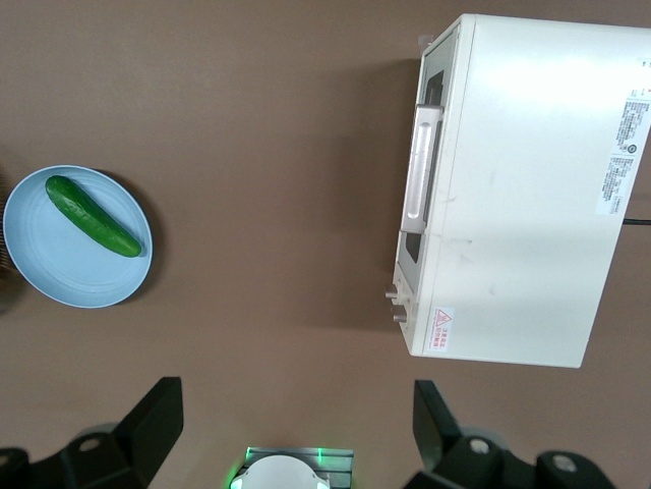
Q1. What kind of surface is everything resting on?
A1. Things are resting on a plain brown surface.

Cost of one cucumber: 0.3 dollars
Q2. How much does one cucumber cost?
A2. 0.3 dollars

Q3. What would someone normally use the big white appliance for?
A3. Toasting or heating food

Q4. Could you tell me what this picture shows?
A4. A cucumber on a light blue plate and a white toaster oven sit on a brown surface, with black gripper parts along the bottom edge.

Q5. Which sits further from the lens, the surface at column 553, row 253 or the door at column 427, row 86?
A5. the door at column 427, row 86

